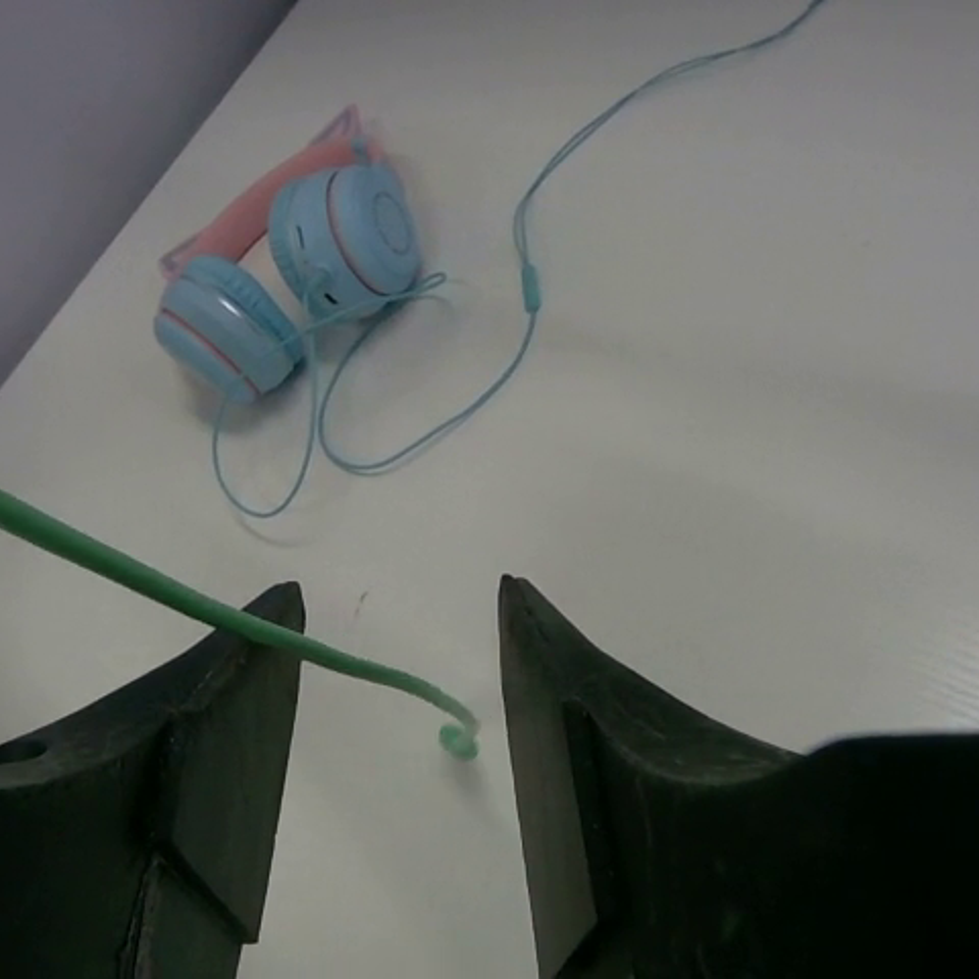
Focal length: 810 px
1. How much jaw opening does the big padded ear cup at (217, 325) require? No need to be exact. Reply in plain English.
Close to 7 cm.
